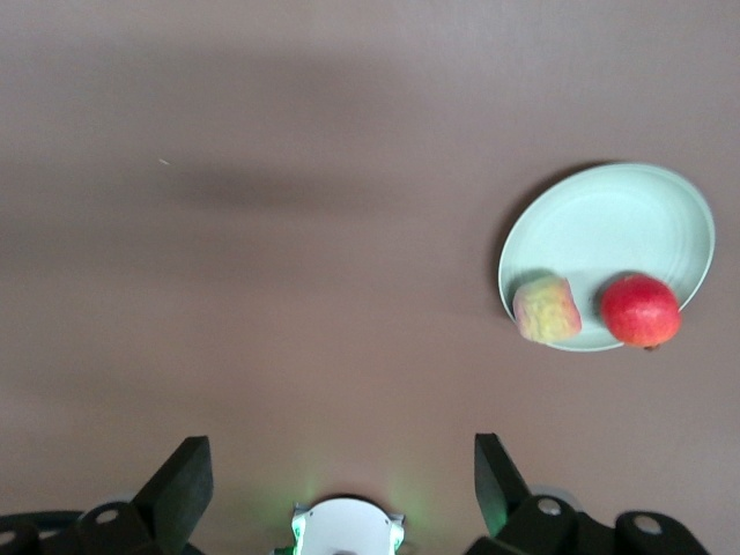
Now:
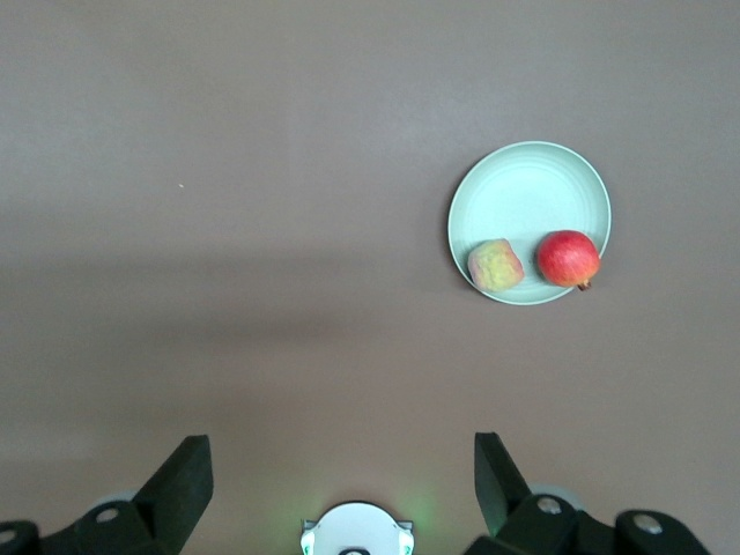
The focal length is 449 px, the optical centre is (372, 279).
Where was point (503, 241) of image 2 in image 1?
[562, 283]
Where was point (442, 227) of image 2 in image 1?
[492, 248]
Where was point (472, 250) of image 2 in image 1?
[522, 283]
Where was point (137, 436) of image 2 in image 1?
[122, 410]
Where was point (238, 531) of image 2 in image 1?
[227, 500]
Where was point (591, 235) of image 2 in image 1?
[674, 281]
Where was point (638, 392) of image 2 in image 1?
[669, 440]
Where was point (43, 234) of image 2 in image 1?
out of view
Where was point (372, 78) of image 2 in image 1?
[436, 39]
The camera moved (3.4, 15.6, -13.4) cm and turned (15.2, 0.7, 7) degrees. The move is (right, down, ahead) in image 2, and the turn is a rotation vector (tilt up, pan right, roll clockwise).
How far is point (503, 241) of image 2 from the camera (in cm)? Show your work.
In image 1: (562, 283)
Lens distortion: small
With the camera's turn undone = (562, 283) rotated by (-15.2, -0.7, -7) degrees = (568, 381)
Shift in y = 381 - 241 = 140 px
Pixels from centre = 381 - 279 = 102 px
Depth = (focal length * move down - pixels from centre * move ahead) / shift = (449 * 15.6 - 102 * (-13.4)) / 140 = (7004.4 - (-1366.8)) / 140 = 8371.2 / 140 = 59.8 cm
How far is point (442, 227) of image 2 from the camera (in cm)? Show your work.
In image 1: (492, 248)
Lens distortion: small
With the camera's turn undone = (492, 248) rotated by (-15.2, -0.7, -7) degrees = (490, 354)
Shift in y = 354 - 227 = 127 px
Pixels from centre = 354 - 279 = 75 px
Depth = (focal length * move down - pixels from centre * move ahead) / shift = (449 * 15.6 - 75 * (-13.4)) / 127 = (7004.4 - (-1005)) / 127 = 8009.4 / 127 = 63.1 cm
